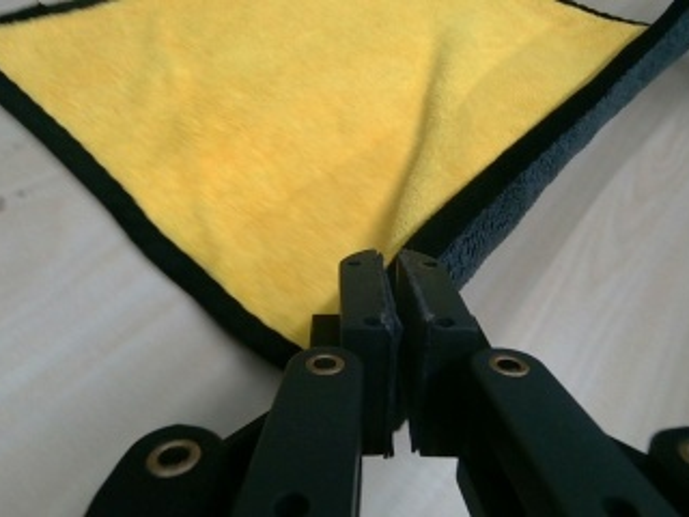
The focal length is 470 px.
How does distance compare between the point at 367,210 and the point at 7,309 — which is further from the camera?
the point at 367,210

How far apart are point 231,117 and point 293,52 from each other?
7.0cm

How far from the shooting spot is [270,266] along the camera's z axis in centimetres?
18.4

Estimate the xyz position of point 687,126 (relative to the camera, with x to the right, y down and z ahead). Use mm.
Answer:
(247, -95, 332)

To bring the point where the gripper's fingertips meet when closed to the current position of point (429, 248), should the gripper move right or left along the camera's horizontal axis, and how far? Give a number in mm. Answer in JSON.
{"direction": "right", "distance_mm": 25}

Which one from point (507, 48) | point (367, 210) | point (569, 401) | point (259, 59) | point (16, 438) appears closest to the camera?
point (569, 401)

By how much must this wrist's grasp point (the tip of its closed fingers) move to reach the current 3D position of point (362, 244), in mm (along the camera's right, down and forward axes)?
(-3, -12, 89)

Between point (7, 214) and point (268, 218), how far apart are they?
0.314ft

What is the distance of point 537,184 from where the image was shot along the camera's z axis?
0.244 m

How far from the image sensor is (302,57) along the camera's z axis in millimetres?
268

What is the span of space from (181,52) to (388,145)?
4.73 inches

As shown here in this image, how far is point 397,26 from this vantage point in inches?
12.29

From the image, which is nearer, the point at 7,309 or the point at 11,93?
the point at 7,309

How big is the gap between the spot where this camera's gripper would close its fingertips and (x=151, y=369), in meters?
0.089

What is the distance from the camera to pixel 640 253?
0.793 ft

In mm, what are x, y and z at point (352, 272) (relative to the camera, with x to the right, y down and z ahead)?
(2, 3, 101)

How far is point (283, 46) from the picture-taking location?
0.269 metres

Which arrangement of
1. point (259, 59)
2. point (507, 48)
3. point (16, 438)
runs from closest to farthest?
point (16, 438) < point (259, 59) < point (507, 48)

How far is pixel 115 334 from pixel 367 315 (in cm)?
11.0

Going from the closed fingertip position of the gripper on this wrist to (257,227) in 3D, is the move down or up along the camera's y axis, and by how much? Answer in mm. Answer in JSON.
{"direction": "up", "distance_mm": 19}

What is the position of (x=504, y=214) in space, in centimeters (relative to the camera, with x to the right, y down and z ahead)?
(7.6, -2.1, 22.0)

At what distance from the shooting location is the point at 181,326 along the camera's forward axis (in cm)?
16.3

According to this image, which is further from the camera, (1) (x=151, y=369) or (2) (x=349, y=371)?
(1) (x=151, y=369)

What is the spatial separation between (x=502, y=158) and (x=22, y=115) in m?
0.229

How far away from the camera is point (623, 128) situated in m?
0.309

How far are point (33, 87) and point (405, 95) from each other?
18.7cm

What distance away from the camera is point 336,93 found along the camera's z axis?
25.6cm
